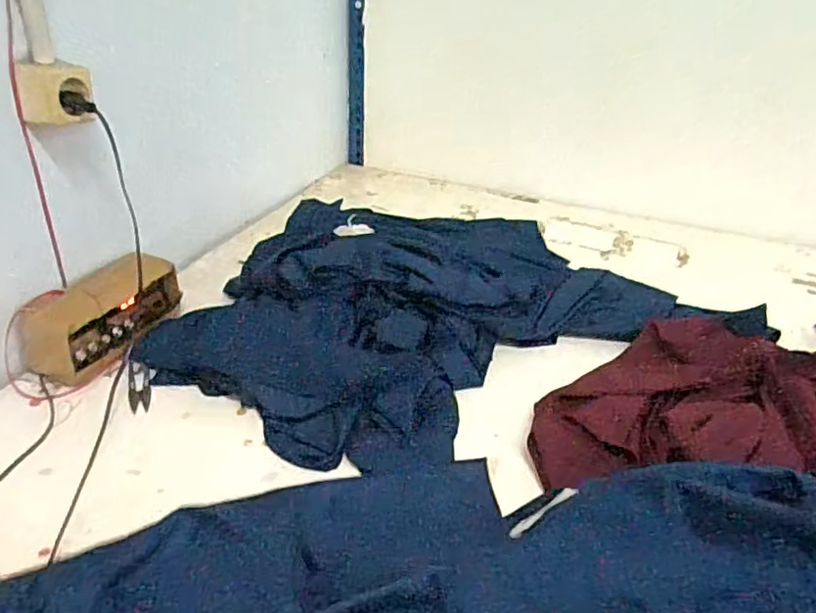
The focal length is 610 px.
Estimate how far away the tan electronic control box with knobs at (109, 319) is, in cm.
74.0
